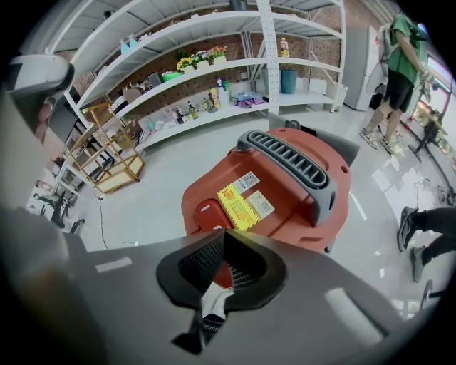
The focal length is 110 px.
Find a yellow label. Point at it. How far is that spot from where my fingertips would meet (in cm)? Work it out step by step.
Where the fingertips would meet: pixel (220, 231), depth ≈ 10.7 cm
Yellow label: pixel (241, 213), depth ≈ 12.1 cm
Forward = object depth − fingertip depth = 12.1 − 10.7 = 1.4 cm
Right of the fingertips ≈ 2.3 cm
Down from the fingertips ≈ -1.5 cm
Distance = √(forward² + right² + down²) = √(1.4² + 2.3² + (-1.5)²) = 3.1 cm
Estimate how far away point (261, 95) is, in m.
1.089
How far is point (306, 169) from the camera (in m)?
0.086
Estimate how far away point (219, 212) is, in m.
0.125
